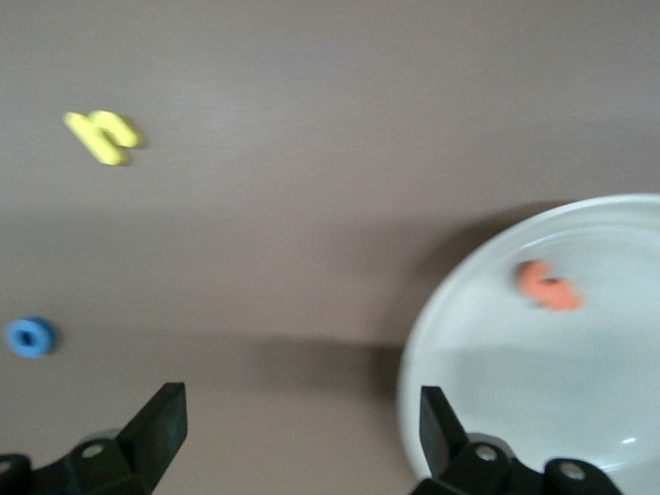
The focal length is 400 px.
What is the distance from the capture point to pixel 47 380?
0.844 ft

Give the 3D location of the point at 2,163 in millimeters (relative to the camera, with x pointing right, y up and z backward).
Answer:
(-194, 50, -233)

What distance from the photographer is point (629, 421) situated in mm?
214

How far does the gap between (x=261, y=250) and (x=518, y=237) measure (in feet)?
0.437

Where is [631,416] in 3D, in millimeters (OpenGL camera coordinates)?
(161, -90, -213)

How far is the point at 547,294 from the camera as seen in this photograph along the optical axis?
201 mm

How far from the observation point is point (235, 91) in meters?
0.210

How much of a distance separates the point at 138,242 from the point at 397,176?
6.03 inches

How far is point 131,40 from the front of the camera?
212 mm

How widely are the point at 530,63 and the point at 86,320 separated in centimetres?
28.8

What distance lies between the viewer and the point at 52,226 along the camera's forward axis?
9.33 inches

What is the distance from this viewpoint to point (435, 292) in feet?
0.713

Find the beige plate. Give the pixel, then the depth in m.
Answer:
[619, 413], 0.214 m

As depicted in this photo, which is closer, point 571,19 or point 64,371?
point 571,19

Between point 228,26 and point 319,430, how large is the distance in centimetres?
23.3

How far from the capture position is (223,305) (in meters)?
0.234

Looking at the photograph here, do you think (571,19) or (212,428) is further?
(212,428)

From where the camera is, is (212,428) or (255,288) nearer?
(255,288)
